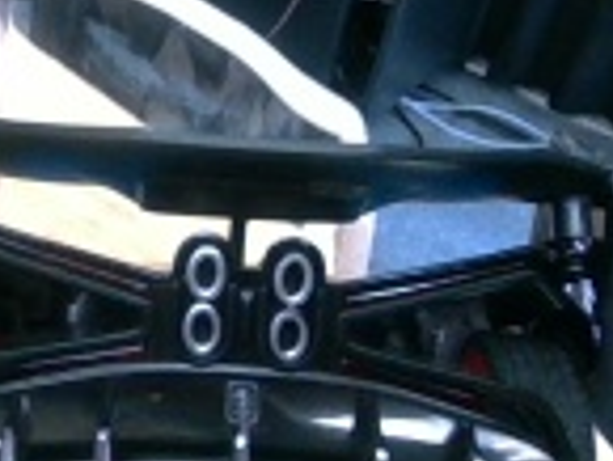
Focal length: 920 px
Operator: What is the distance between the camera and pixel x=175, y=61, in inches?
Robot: 14.8 inches
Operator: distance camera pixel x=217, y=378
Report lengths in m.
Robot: 0.087 metres
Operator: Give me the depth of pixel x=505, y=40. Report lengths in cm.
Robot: 226.6 centimetres
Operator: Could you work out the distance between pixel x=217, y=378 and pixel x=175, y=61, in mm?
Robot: 305 millimetres
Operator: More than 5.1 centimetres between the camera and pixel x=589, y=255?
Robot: Yep
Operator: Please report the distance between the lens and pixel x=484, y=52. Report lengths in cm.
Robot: 233.7 centimetres
